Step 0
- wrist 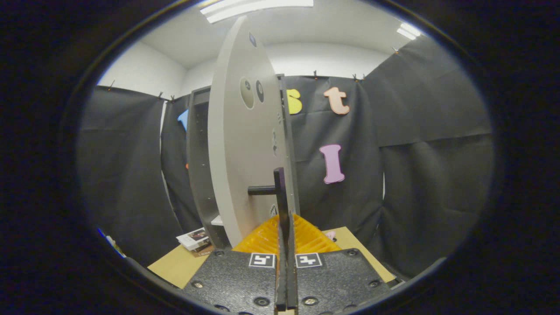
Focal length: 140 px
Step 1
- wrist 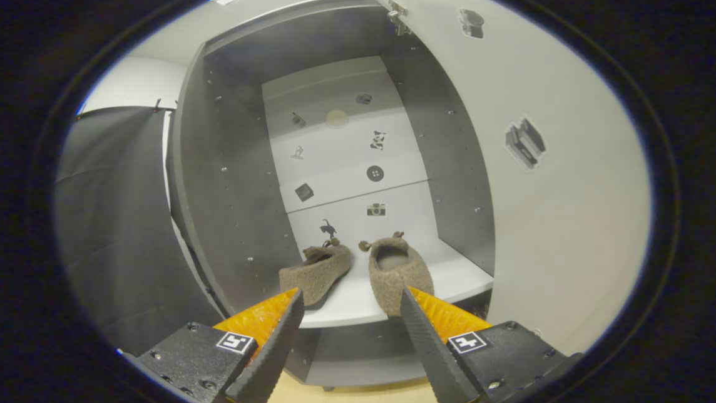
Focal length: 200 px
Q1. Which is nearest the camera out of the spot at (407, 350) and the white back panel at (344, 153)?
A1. The spot at (407, 350)

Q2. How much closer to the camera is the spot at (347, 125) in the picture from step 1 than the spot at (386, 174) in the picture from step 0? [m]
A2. 0.40m

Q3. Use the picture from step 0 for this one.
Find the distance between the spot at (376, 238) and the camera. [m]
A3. ~0.89m

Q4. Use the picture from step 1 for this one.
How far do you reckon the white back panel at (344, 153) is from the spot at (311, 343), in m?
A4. ~0.49m

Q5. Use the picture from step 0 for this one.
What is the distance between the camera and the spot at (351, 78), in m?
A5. ~0.95m

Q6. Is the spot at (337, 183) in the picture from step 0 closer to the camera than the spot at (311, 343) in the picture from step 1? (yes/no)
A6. No

